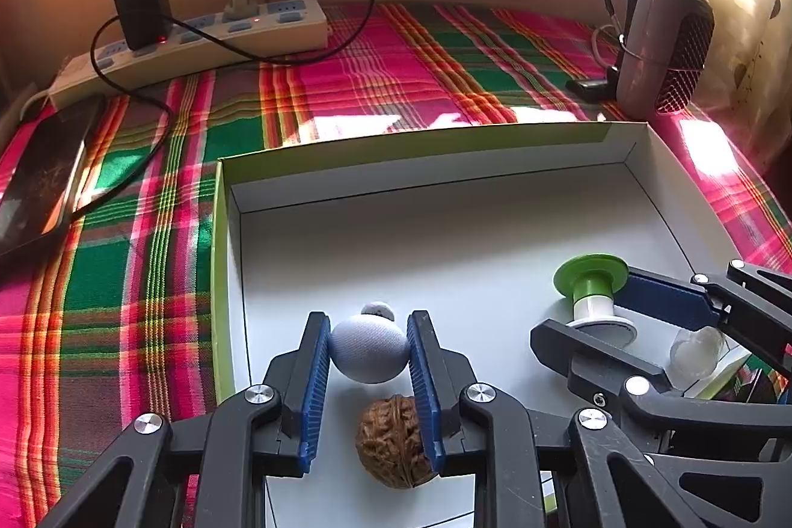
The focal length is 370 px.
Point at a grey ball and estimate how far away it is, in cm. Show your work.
Location: (368, 349)
Endpoints: (337, 368), (401, 328)
Size in the image = sqrt((401 - 337)^2 + (368 - 328)^2) = 75 px
Physical size: about 2.3 cm
Depth = focal length * physical size / size in the image = 370 * 2.3 / 75 = 11.3 cm
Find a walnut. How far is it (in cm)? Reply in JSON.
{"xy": [394, 439], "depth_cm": 9.1}
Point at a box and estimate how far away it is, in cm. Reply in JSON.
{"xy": [488, 181], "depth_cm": 18.2}
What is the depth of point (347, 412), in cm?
11.6
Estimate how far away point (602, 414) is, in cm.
6.3
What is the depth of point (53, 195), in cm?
15.7
